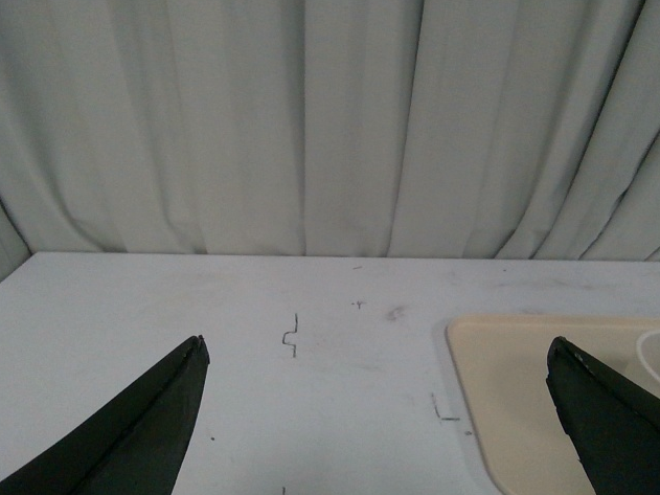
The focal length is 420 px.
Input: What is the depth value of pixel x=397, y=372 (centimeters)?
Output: 43.2
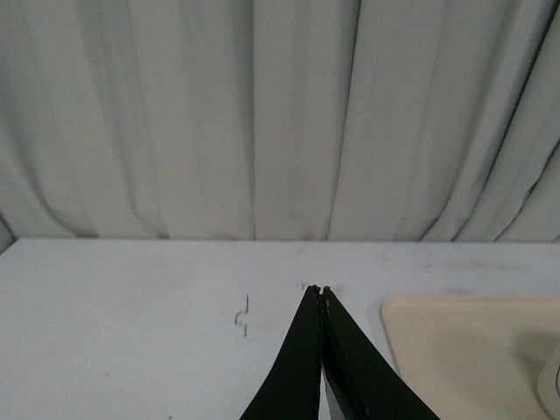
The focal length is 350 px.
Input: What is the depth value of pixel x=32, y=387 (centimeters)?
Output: 35.7
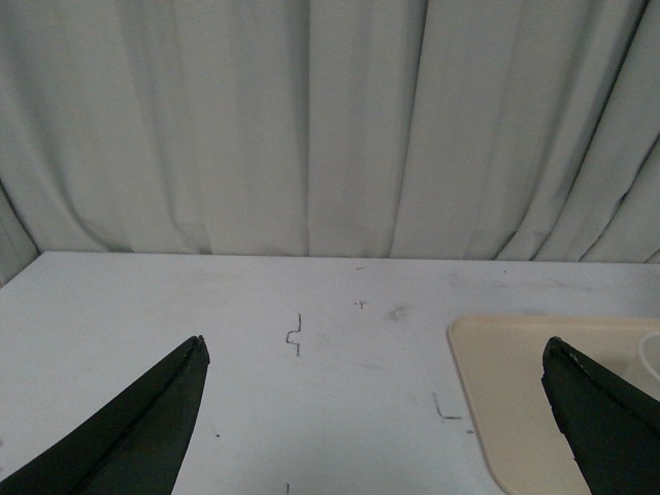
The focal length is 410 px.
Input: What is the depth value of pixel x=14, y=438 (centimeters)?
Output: 35.6
